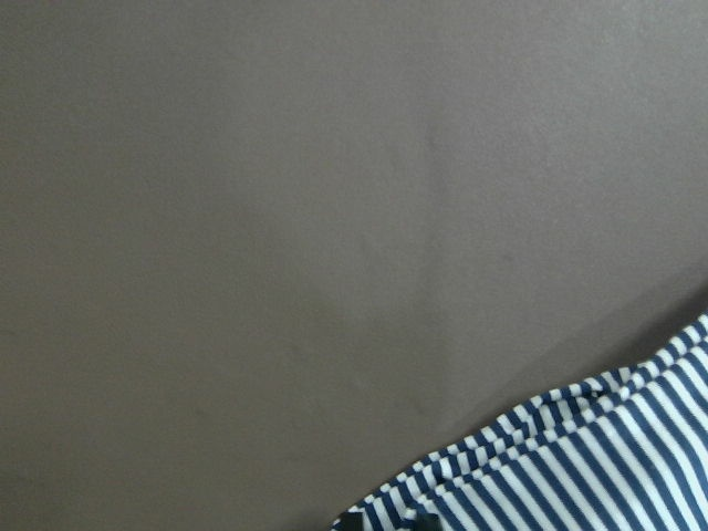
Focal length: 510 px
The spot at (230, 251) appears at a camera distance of 0.161 metres.
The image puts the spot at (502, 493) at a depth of 0.160 metres.
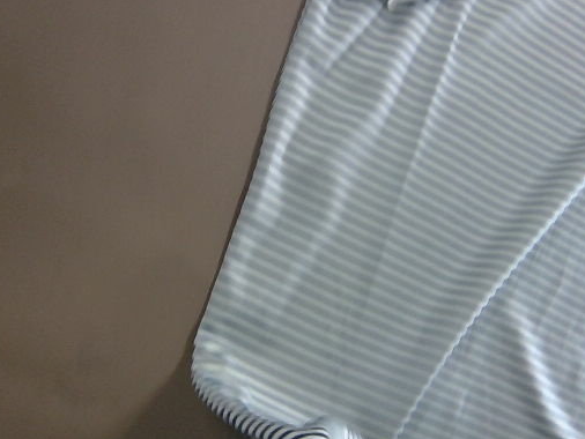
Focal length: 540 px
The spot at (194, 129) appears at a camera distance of 0.256 metres.
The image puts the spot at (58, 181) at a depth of 0.243 metres.
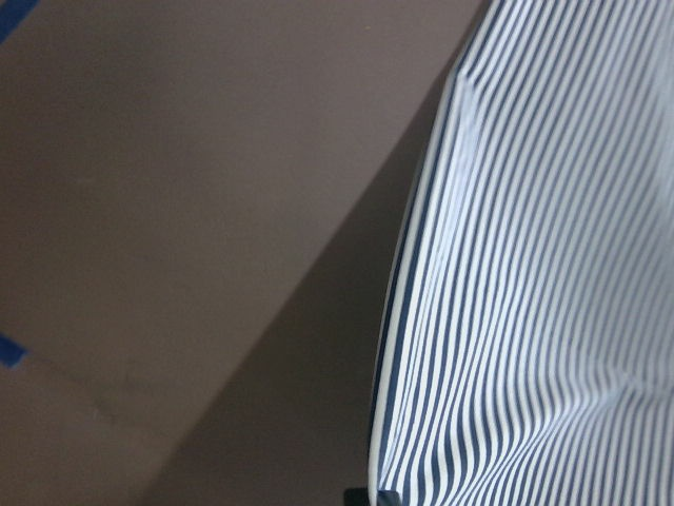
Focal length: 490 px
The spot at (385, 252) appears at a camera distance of 0.230 metres.
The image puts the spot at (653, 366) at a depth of 0.254 metres.
